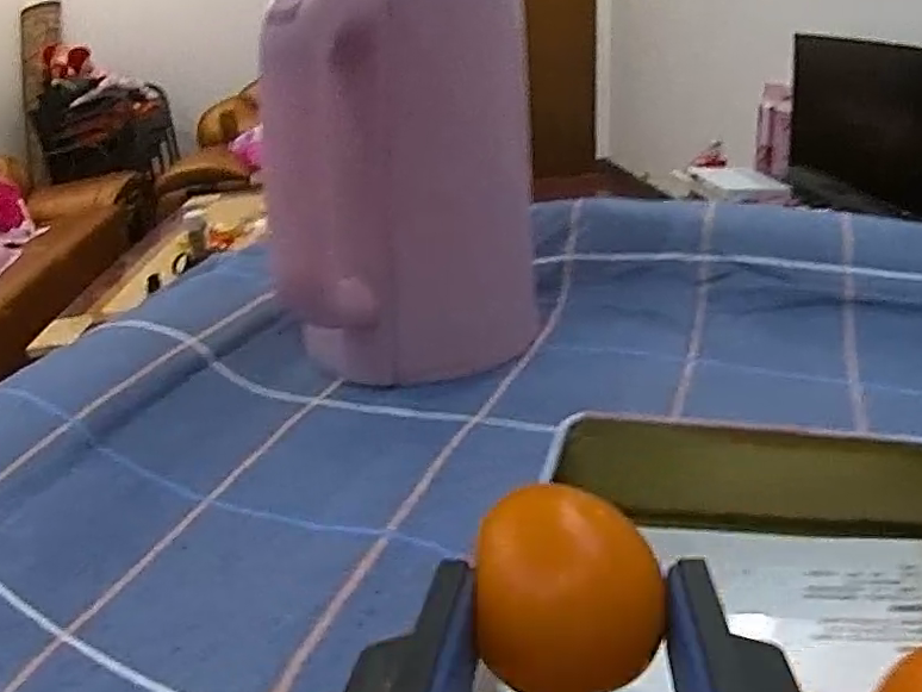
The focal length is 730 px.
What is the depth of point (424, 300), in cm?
35.8
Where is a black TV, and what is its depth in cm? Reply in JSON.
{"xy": [879, 118], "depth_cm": 166.1}
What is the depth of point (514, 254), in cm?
39.0
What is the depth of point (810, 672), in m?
0.203
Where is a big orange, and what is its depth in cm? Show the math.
Location: (568, 591)
Opposite edges: (475, 594), (664, 594)
Apparent size = 664 - 475 = 189 px
Actual size ≈ 3.0 cm
Distance = focal length · actual size / apparent size = 730 · 3.0 / 189 = 11.6 cm
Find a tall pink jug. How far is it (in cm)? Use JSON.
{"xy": [397, 155], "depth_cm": 32.1}
